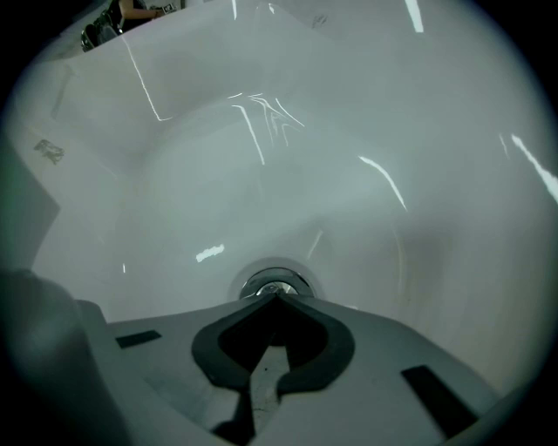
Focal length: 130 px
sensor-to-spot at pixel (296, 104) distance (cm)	25
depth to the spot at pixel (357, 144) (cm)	22
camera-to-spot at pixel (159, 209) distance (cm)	22
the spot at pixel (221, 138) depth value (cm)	25
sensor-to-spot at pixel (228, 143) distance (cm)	25
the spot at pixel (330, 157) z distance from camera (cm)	22
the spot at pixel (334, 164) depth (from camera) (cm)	22
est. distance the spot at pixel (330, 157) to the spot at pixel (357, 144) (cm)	7
